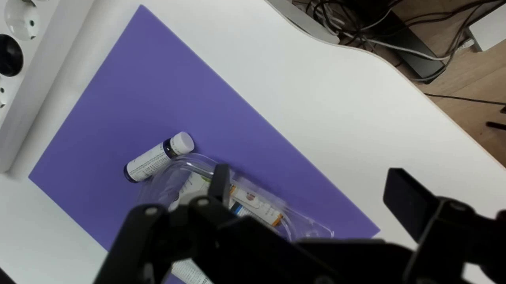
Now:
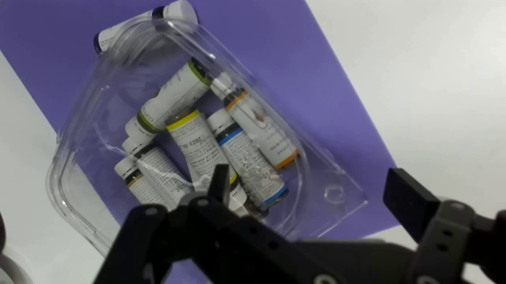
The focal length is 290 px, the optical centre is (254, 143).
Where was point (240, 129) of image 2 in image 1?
[241, 205]
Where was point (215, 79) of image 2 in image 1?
hidden
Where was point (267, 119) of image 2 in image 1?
[257, 194]
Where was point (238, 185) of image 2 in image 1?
hidden
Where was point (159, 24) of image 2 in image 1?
[170, 152]
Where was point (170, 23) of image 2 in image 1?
[177, 150]
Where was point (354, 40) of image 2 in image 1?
[298, 131]
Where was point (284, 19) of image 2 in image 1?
[250, 127]
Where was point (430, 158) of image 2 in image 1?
[370, 190]
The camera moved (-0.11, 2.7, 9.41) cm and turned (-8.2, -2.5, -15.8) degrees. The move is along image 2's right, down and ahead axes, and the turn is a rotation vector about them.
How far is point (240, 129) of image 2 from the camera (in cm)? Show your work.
In image 1: (241, 205)
Lens distortion: small
Without the rotation = (241, 205) rotated by (8.2, 2.5, 15.8) degrees = (243, 159)
Shift in y = 159 - 129 = 30 px
Pixels from centre = 159 - 143 = 16 px
Depth = (focal length · move down - pixels from centre · move ahead) / shift = (290 · 2.7 - 16 · 9.41) / 30 = (783 - 150.56) / 30 = 632.44 / 30 = 21.1 cm
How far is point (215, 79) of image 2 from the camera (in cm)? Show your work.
In image 1: hidden, so can't triangulate
Estimated depth ≈ 20.3 cm
